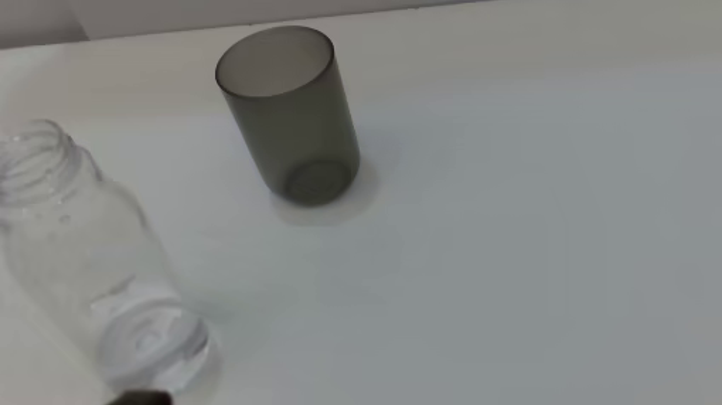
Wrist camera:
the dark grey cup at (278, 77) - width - 6 centimetres
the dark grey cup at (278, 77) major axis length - 11 centimetres
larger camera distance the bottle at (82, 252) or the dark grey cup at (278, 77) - The dark grey cup
